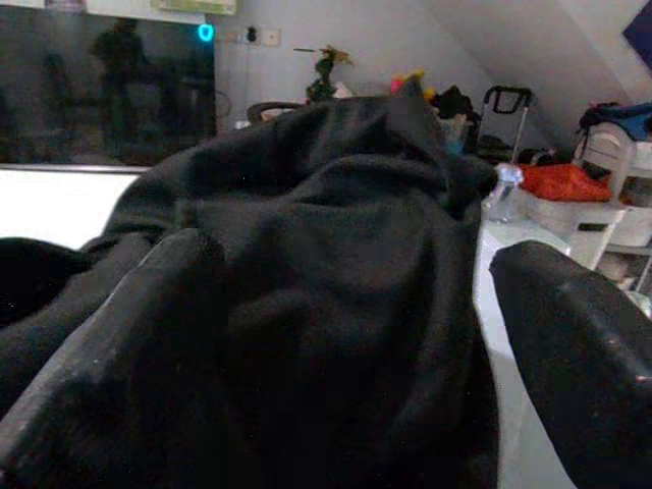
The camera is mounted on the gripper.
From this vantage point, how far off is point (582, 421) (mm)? around 67 millimetres
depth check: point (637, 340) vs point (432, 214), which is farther point (432, 214)
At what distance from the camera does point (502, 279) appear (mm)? around 96 millimetres
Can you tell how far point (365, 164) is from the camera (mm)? around 171 millimetres
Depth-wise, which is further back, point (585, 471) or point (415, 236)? point (415, 236)
